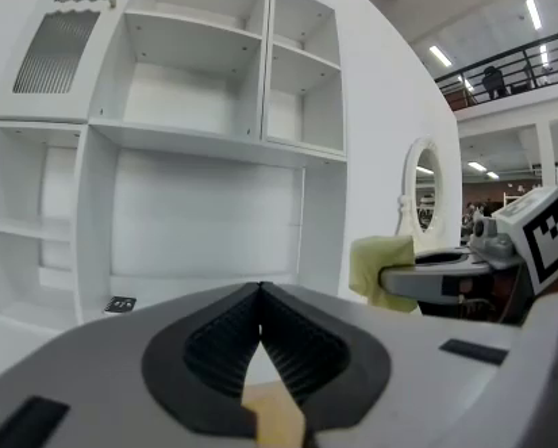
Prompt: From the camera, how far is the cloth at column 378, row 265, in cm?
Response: 20.2 cm

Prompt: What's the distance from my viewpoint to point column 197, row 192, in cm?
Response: 66.0 cm

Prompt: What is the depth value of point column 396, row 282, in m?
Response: 0.188 m

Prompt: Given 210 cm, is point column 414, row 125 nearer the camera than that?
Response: Yes

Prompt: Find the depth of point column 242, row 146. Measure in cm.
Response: 49.1 cm

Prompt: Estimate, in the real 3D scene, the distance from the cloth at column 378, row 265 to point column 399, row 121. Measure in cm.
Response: 129.2 cm

